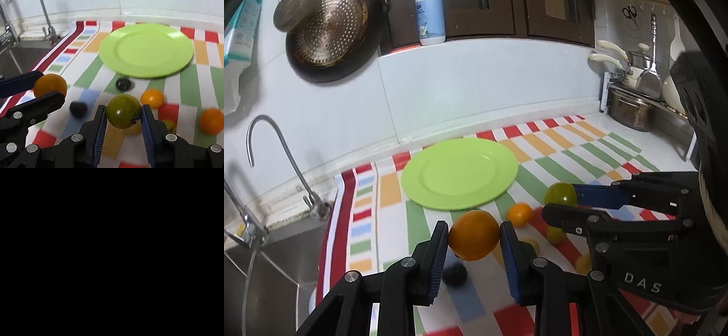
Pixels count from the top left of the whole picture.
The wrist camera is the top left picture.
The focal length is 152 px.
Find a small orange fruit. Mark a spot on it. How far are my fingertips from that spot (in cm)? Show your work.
Where the fingertips would meet: at (125, 110), depth: about 12.9 cm
Small orange fruit: at (152, 98), depth: about 22.3 cm
Forward = object depth - fingertip depth = 22.3 - 12.9 = 9.4 cm
Right of the fingertips: about 4.2 cm
Down from the fingertips: about 0.8 cm
Total distance = sqrt(forward^2 + right^2 + down^2) = sqrt(9.4^2 + 4.2^2 + 0.8^2) = 10.3 cm
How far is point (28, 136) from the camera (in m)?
0.21
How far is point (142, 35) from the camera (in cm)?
40.2
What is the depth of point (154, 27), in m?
0.41
